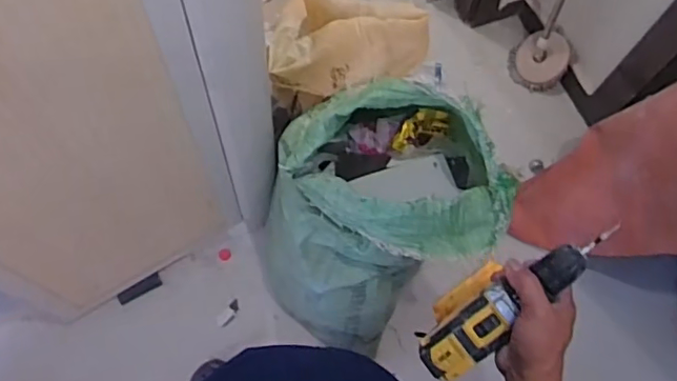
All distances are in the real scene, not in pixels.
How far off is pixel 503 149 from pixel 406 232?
0.98 meters

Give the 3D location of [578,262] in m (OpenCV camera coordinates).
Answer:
(0.241, 0.072, 0.599)

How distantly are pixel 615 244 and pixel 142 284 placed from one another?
3.989 feet

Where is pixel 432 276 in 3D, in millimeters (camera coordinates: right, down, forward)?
(245, 223, 1552)

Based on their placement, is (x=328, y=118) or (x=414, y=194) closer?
(x=328, y=118)

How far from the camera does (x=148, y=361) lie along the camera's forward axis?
5.024 feet

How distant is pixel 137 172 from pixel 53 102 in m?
0.36

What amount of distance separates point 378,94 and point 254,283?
2.408 ft

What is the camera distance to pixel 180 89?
2.914ft

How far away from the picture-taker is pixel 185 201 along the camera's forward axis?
4.138 feet

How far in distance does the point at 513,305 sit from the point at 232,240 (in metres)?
1.10

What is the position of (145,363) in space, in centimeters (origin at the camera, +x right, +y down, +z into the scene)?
(-49.9, 44.7, 153.0)

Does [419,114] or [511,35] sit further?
[511,35]

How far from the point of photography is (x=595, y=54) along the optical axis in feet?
5.39

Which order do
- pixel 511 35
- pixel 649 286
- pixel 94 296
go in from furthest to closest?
1. pixel 511 35
2. pixel 649 286
3. pixel 94 296

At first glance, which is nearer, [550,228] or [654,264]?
[654,264]

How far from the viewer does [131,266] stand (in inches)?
55.95

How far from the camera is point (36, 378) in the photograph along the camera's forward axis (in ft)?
4.97

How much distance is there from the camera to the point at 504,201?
3.446 ft

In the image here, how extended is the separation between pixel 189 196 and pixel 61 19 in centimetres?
61.6

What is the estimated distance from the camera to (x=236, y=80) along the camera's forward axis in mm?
966

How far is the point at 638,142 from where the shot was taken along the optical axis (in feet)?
4.52

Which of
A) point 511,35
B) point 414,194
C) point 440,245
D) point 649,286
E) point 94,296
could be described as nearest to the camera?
point 440,245
